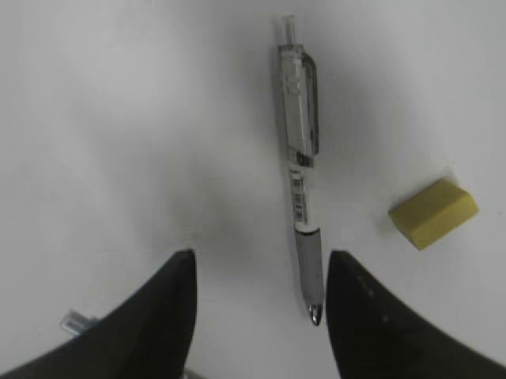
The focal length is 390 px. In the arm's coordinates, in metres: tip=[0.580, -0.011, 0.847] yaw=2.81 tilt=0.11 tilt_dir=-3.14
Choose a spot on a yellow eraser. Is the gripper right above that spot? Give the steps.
Yellow eraser: at (434, 212)
Going straight down, the gripper lands at: (244, 204)
Error right in the image ≈ 0.087 m
Error up in the image ≈ -0.001 m
Image right, in the arm's axes = (cos(yaw), sin(yaw)) = (cos(2.81), sin(2.81)) = (-0.946, 0.326)
Image up, in the arm's axes = (-sin(yaw), cos(yaw)) = (-0.326, -0.946)
Move = error right × image right + error up × image up = 0.087 × (-0.946, 0.326) + (-0.001) × (-0.326, -0.946) = (-0.082, 0.029) m
Goal = tip + move = (0.580, -0.011) + (-0.082, 0.029) = (0.498, 0.018) m
Distance to move = √((-0.082)² + 0.029²) = 0.087 m
Lined up (within 0.02 m)? 0.087 ≥ 0.02, so no
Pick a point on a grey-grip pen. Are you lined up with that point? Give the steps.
Grey-grip pen: at (302, 169)
Going straight down, the gripper lands at: (244, 204)
Error right in the image ≈ 0.026 m
Error up in the image ≈ 0.019 m
Image right, in the arm's axes = (cos(yaw), sin(yaw)) = (cos(2.81), sin(2.81)) = (-0.946, 0.326)
Image up, in the arm's axes = (-sin(yaw), cos(yaw)) = (-0.326, -0.946)
Move = error right × image right + error up × image up = 0.026 × (-0.946, 0.326) + 0.019 × (-0.326, -0.946) = (-0.031, -0.009) m
Goal = tip + move = (0.580, -0.011) + (-0.031, -0.009) = (0.549, -0.020) m
Distance to move = √((-0.031)² + (-0.009)²) = 0.032 m
Lined up (within 0.02 m)? 0.032 ≥ 0.02, so no
